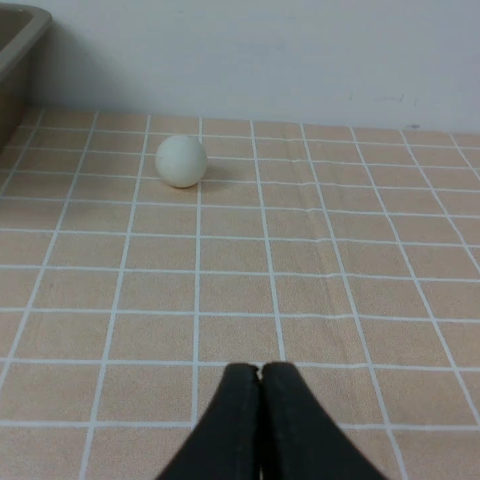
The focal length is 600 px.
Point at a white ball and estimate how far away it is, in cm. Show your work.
Position in the image: (181, 154)
Opposite edges: (155, 161), (207, 161)
Size in pixels = 207 - 155 = 52 px
Physical size ~ 3.9 cm
Depth = focal length * physical size / size in pixels = 600 * 3.9 / 52 = 45.0 cm
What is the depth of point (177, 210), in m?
0.446
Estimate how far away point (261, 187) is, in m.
0.483
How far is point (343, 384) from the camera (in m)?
0.323
